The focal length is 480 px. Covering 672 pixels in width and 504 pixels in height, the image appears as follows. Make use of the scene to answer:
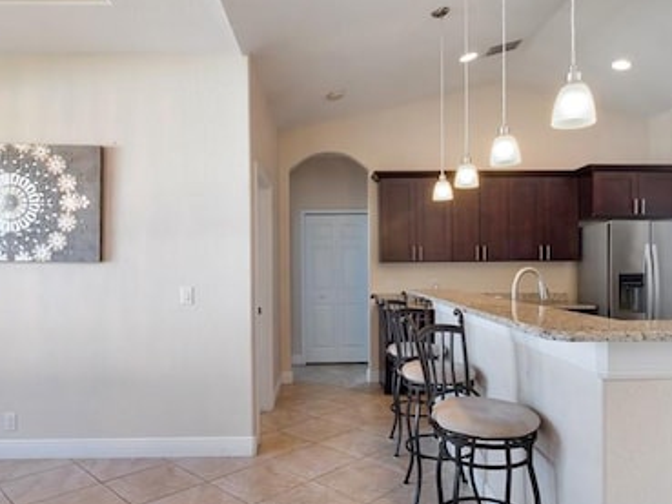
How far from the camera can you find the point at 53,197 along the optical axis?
10.7ft

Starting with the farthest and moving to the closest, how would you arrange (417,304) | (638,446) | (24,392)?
(417,304), (24,392), (638,446)

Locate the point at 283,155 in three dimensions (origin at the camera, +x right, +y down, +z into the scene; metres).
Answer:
(-0.59, -1.08, 5.48)

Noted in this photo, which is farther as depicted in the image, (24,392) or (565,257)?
(565,257)

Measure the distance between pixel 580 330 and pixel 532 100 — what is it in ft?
15.8

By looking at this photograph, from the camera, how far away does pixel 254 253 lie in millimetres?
3478

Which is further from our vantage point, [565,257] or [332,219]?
[332,219]

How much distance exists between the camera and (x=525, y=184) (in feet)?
17.1

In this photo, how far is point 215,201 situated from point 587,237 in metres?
3.96

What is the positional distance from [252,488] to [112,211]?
6.66 feet

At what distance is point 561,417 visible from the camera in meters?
1.73

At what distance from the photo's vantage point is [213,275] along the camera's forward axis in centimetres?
331

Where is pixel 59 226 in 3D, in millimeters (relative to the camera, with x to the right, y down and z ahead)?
(-1835, -161, 3244)

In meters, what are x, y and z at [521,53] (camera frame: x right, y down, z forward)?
(1.85, -1.95, 4.74)

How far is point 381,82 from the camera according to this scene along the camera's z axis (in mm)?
4593

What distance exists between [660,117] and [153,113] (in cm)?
531

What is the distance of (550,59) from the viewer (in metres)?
4.77

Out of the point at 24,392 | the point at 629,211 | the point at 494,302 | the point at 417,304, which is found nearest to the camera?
the point at 494,302

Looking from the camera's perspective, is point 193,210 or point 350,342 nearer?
point 193,210

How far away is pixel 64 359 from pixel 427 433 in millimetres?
2641

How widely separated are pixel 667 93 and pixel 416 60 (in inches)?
109

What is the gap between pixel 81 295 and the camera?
3.29 m

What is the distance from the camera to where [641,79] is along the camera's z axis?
15.5ft
